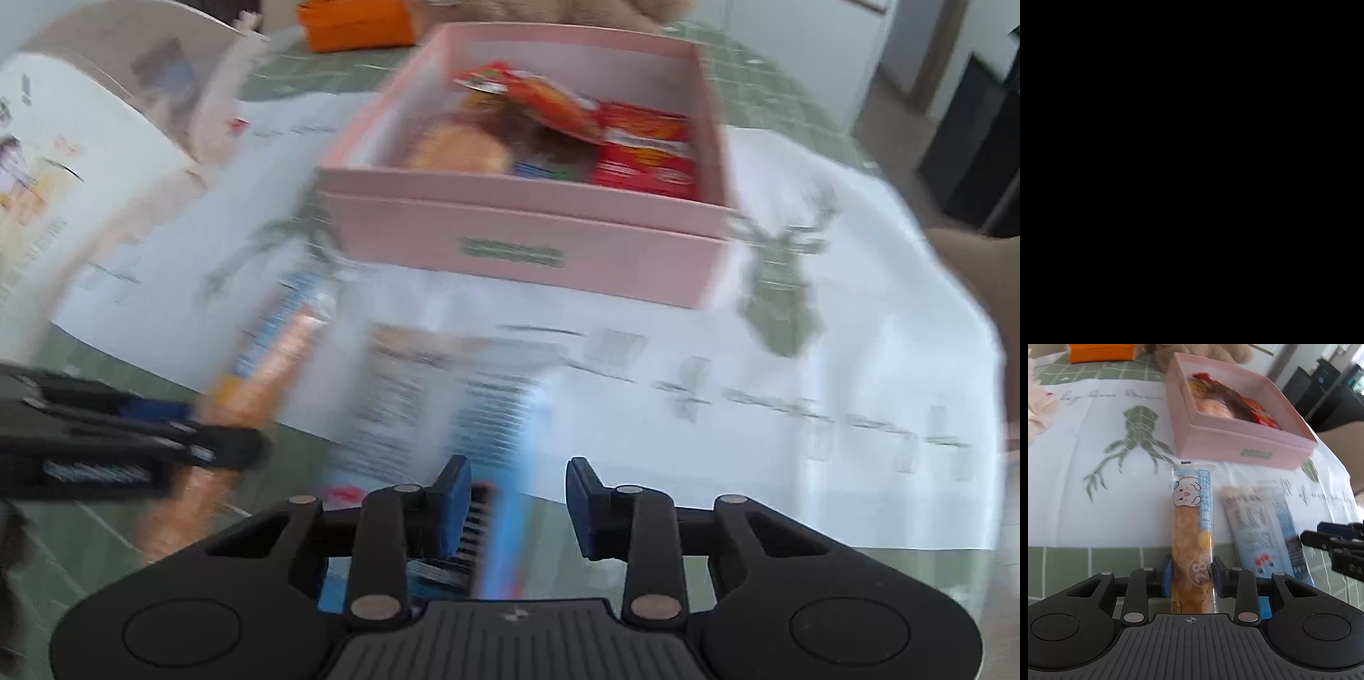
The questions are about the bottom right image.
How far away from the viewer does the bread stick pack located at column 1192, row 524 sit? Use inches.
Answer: 5.7 inches
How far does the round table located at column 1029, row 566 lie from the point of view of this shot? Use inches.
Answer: 4.8 inches
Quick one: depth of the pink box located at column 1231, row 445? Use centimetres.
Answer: 20.9 centimetres
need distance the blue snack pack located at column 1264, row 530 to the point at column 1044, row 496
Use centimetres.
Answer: 22.9 centimetres
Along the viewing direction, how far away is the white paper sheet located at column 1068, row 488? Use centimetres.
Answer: 16.4 centimetres
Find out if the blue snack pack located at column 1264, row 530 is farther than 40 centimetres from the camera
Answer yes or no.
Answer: no
